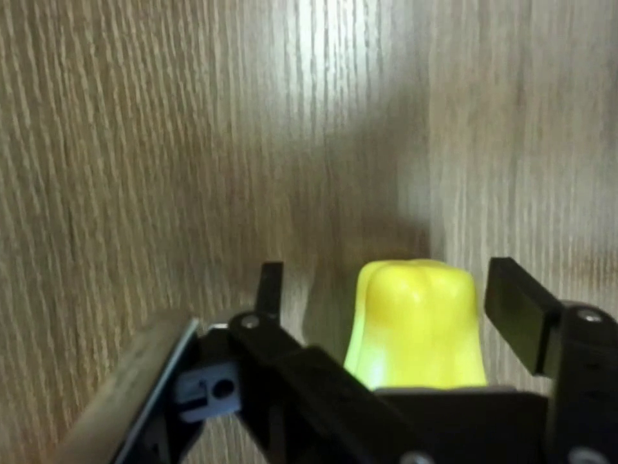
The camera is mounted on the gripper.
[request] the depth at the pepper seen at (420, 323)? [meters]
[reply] 0.15 meters
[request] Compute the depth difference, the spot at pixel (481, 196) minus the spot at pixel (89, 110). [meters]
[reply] 0.04 meters
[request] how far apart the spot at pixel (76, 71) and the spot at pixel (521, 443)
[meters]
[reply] 0.16 meters
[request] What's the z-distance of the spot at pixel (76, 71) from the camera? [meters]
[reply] 0.15 meters
